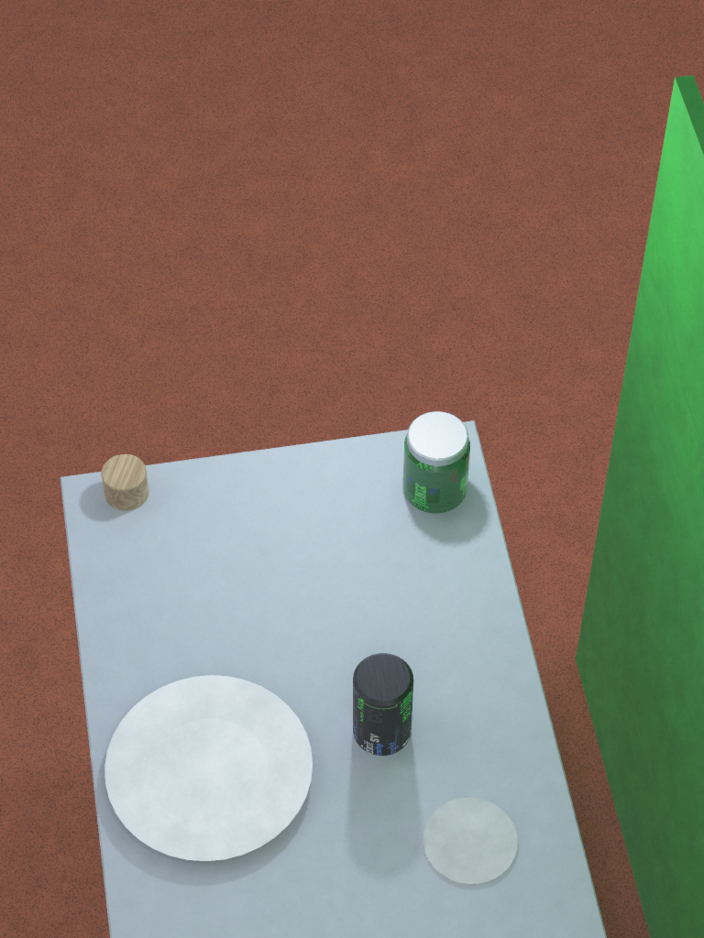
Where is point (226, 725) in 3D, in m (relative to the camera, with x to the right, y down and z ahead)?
(-0.142, 0.291, 2.366)

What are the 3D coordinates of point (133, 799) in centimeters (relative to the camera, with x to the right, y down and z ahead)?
(-24.1, 36.4, 230.4)

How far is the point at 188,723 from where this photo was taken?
2368 millimetres

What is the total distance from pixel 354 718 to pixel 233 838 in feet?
0.615

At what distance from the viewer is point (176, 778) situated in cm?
232.8

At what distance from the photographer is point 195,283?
3.626 m

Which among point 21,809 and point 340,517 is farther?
point 21,809

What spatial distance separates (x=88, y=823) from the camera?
119.10 inches

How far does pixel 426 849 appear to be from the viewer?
89.65 inches

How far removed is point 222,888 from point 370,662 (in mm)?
291

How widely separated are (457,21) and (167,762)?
6.865ft

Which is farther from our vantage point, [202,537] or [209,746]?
[202,537]

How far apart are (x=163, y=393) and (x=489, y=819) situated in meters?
1.373

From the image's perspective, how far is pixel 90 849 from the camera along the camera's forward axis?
3.001m

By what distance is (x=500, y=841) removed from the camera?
7.490 feet

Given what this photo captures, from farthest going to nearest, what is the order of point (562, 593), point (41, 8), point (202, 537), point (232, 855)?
point (41, 8) > point (562, 593) > point (202, 537) > point (232, 855)

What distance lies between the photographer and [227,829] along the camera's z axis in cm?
228.7
